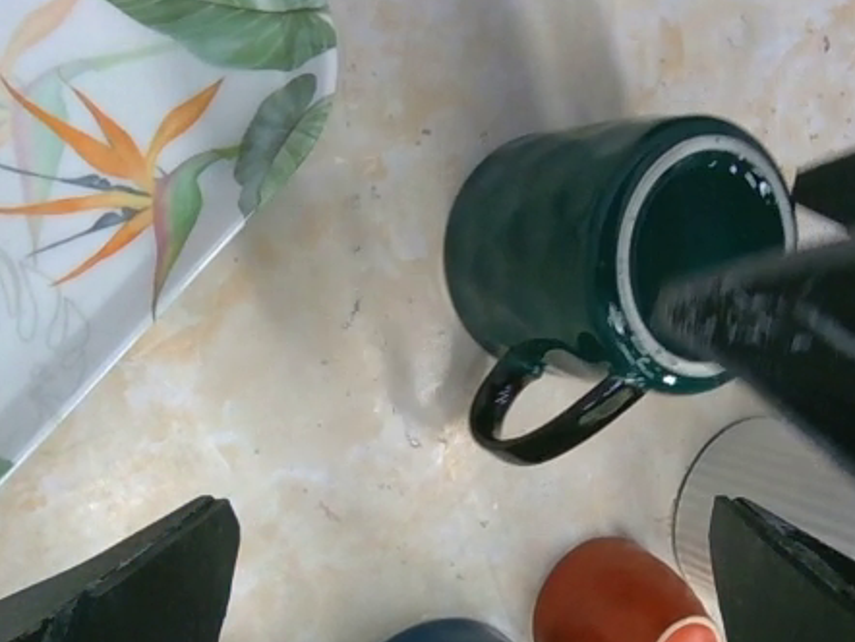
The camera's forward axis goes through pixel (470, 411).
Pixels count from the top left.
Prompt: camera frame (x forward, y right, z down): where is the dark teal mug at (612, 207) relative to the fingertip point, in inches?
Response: (3.0, 1.5, -2.9)

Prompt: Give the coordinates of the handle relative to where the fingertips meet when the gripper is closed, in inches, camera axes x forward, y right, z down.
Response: (5.3, 0.8, -0.3)

